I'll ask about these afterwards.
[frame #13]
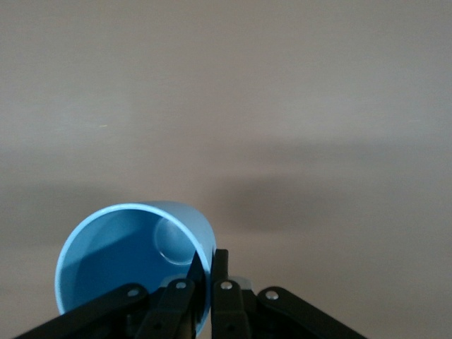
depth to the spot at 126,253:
17.9 centimetres.
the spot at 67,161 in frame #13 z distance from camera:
34.6 centimetres.
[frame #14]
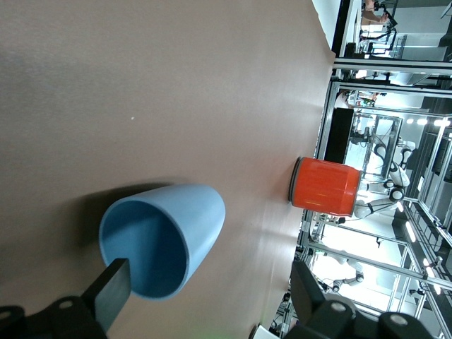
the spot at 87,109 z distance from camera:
17.8 centimetres.
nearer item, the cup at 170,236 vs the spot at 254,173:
The cup at 170,236.
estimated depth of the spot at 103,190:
20.2 centimetres.
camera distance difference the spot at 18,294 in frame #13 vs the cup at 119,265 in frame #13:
18.7 centimetres.
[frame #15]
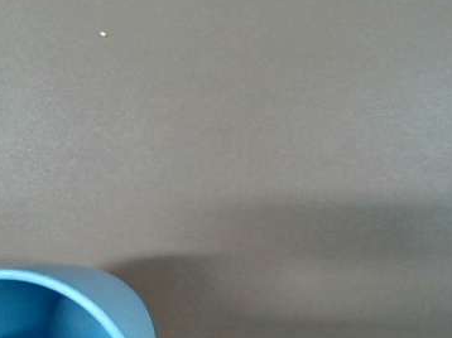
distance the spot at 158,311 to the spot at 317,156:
11.2 centimetres.
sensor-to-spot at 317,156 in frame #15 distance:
25.3 centimetres.
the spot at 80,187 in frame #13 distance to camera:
35.2 centimetres.
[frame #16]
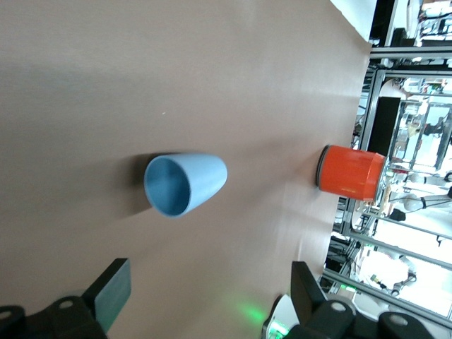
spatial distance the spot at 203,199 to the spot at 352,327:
25.4 centimetres.
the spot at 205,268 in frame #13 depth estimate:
13.4 centimetres.
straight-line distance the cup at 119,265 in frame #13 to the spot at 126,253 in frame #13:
0.9 centimetres.
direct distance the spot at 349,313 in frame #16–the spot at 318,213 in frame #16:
109.0 centimetres.
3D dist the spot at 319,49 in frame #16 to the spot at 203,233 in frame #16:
60.3 centimetres.
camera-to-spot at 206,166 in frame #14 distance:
34.2 centimetres.
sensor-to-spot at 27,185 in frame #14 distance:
15.2 centimetres.
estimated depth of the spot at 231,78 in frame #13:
35.9 centimetres.
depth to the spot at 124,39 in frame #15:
24.7 centimetres.
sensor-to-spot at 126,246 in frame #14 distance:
21.5 centimetres.
